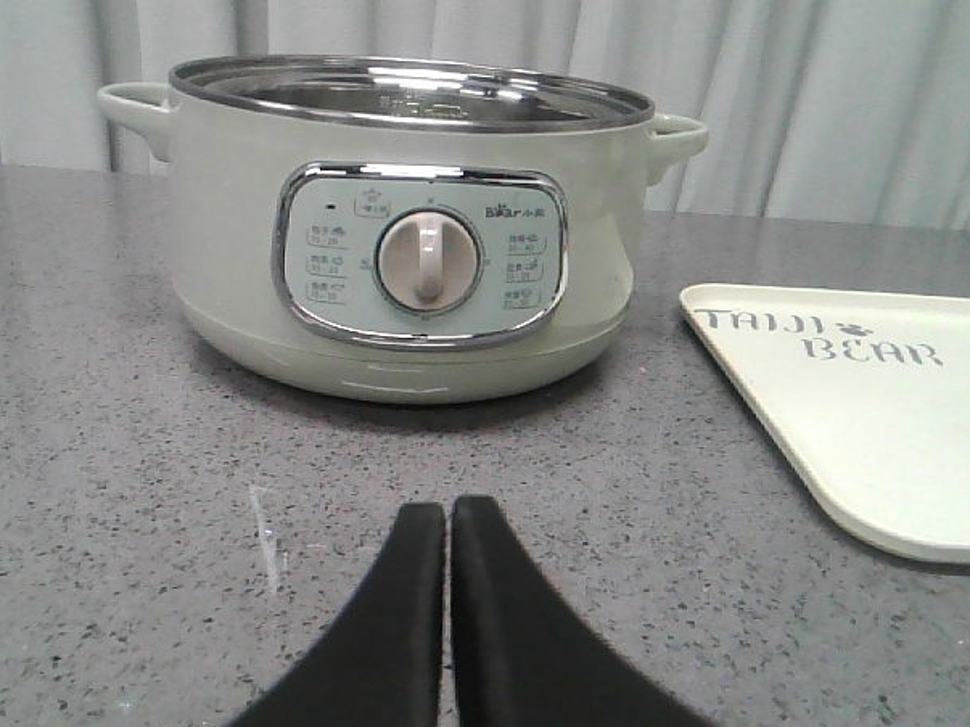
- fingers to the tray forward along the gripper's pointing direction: 293 mm
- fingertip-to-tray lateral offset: 229 mm right
